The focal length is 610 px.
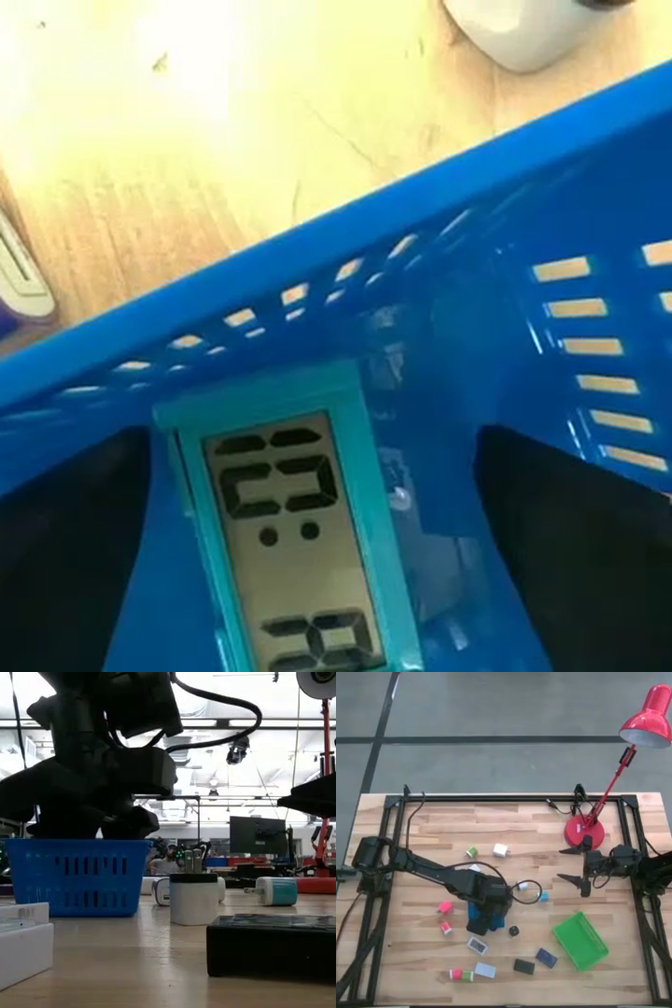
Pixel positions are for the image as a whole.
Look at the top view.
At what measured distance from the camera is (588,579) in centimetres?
8.1

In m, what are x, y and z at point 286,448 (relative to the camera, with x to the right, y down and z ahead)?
(-0.008, 0.018, 0.098)

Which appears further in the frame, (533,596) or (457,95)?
(457,95)

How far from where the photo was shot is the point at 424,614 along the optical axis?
4.70 inches

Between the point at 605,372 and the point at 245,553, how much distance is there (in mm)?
68

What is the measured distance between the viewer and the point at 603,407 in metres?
0.11

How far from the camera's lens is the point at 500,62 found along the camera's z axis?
11.2cm

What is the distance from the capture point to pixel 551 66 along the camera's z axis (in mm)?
116

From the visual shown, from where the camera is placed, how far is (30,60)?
0.10 meters

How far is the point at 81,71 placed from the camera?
0.11m

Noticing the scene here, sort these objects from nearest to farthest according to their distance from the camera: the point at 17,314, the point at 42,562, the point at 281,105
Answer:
the point at 42,562 < the point at 17,314 < the point at 281,105

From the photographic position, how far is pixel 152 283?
0.11 m

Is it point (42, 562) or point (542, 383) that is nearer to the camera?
point (42, 562)

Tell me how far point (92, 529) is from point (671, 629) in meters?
0.07

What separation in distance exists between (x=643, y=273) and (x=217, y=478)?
7.0 cm

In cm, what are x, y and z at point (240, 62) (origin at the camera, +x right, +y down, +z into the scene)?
(-1.8, -5.0, 11.0)

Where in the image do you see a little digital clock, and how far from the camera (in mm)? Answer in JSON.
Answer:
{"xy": [286, 533], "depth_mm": 98}

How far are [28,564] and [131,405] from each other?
0.150 feet
